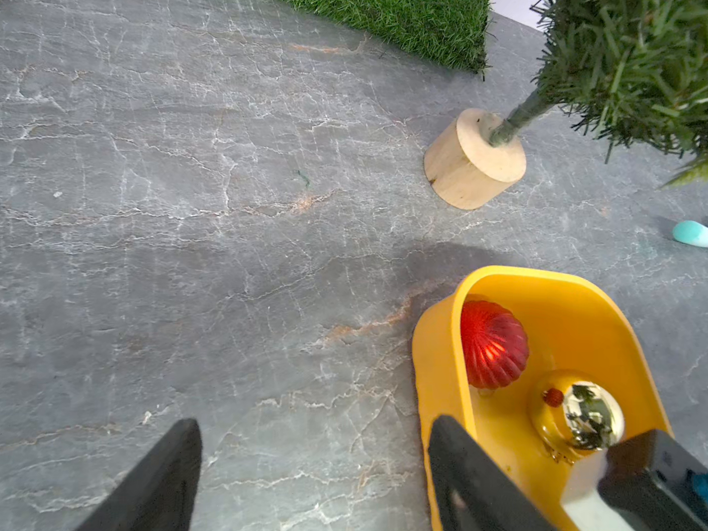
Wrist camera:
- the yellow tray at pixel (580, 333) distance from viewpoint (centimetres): 26.8
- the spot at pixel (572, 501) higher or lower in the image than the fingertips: lower
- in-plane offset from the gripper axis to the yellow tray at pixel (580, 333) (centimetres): right: 21.6 and down: 9.1
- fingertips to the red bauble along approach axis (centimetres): 11.7
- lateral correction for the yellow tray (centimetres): right: 21.6
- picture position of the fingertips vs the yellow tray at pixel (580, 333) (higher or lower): lower
